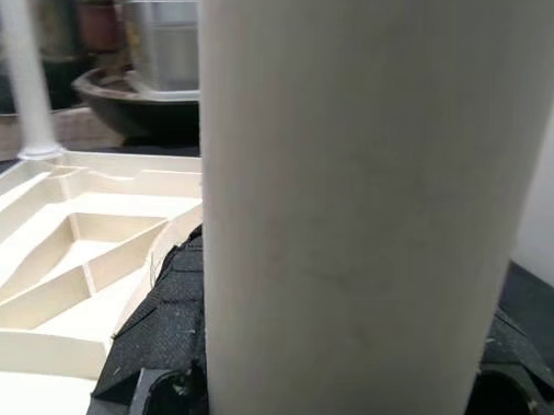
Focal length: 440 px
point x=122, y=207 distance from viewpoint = 35.6 centimeters.
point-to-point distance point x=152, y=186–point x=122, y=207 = 3.4 centimeters.
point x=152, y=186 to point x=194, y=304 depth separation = 31.0 centimeters.
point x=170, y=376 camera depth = 5.9 centimeters.
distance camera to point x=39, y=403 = 20.4 centimeters.
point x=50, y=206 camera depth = 35.3 centimeters.
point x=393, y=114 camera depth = 4.7 centimeters.
